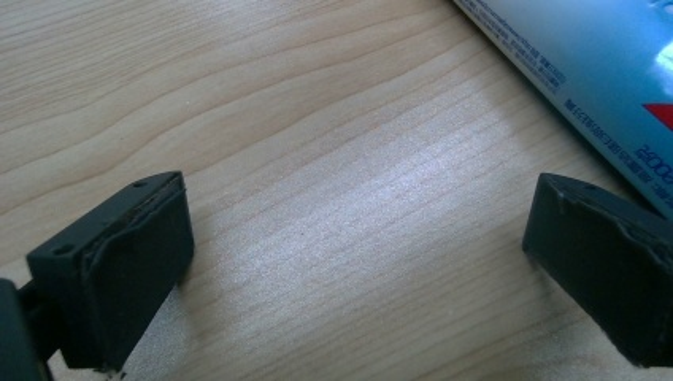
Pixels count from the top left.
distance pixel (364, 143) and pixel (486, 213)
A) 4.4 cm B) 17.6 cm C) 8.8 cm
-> A)
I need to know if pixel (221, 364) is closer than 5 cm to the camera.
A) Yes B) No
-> B)
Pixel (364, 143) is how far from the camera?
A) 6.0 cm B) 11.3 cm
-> B)
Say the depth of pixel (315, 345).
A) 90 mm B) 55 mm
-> A)
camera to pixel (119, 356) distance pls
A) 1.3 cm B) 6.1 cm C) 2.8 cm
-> B)
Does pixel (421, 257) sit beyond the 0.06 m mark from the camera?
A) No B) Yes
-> B)
